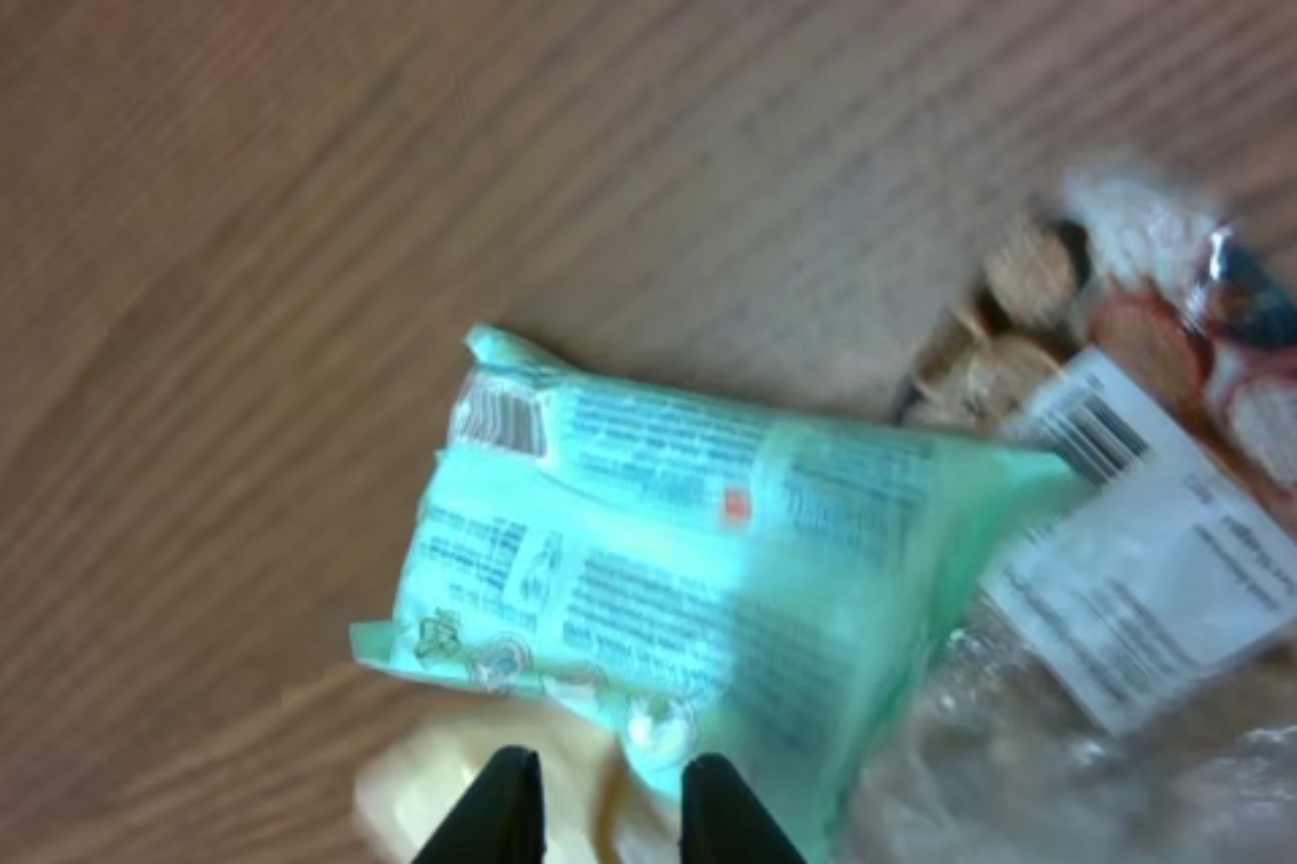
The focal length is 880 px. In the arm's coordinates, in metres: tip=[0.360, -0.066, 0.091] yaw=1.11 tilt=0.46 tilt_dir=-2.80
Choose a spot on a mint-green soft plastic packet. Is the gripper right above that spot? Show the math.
Mint-green soft plastic packet: at (683, 575)
Going straight down, the gripper lands at: (753, 622)
Offset right in the image ≈ -0.014 m
Offset up in the image ≈ 0.008 m
Image right, in the arm's axes = (cos(yaw), sin(yaw)) = (cos(1.11), sin(1.11)) = (0.445, 0.896)
Image up, in the arm's axes = (-sin(yaw), cos(yaw)) = (-0.896, 0.445)
Move = offset right × image right + offset up × image up = -0.014 × (0.445, 0.896) + 0.008 × (-0.896, 0.445) = (-0.013, -0.009) m
Target = tip + move = (0.360, -0.066) + (-0.013, -0.009) = (0.347, -0.075) m
Length of the move = √((-0.013)² + (-0.009)²) = 0.016 m
Lined up (within 0.02 m)? 0.016 < 0.02, so yes
